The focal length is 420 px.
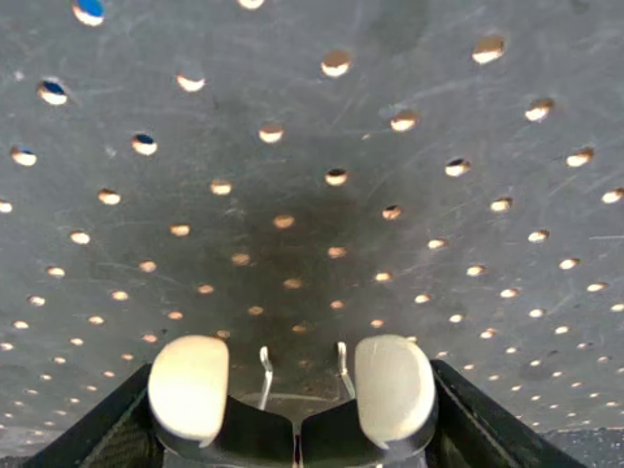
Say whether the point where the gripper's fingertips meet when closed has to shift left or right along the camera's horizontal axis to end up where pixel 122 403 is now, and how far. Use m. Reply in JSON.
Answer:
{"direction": "left", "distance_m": 0.030}

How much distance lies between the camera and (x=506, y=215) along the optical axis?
10.5cm

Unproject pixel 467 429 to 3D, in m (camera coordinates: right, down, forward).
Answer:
(0.026, 0.032, 0.071)

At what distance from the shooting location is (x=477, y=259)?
118 mm

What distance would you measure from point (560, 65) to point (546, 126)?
0.01 m

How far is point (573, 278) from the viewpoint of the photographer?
0.13 m

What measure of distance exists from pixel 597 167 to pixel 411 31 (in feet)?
0.18

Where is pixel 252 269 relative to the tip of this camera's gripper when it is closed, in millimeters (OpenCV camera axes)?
(-10, -26, 19)

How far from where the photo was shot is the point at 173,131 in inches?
3.15

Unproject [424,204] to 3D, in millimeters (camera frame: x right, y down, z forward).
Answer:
(26, -7, 100)

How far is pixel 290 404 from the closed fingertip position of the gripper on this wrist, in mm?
104

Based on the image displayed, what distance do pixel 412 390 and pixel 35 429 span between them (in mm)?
219

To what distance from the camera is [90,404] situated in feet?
0.60

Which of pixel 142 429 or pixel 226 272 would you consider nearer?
pixel 142 429

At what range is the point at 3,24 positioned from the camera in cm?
6.4

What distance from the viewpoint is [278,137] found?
3.26 inches

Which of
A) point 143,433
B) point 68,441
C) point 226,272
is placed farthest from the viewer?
point 226,272

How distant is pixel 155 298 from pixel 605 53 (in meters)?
0.12

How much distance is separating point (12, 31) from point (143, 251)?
0.06 meters

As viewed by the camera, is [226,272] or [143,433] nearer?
[143,433]

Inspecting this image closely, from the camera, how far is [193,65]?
7.1cm

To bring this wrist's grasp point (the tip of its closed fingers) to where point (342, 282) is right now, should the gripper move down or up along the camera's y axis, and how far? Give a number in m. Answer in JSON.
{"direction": "up", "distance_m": 0.022}

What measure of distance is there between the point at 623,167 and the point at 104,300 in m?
0.14

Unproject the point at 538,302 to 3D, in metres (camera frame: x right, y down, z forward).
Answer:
(0.071, 0.022, 0.137)

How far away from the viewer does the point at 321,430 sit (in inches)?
3.71

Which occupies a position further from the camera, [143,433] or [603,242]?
[603,242]

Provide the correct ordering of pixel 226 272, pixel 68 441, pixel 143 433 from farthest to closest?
pixel 226 272 → pixel 143 433 → pixel 68 441
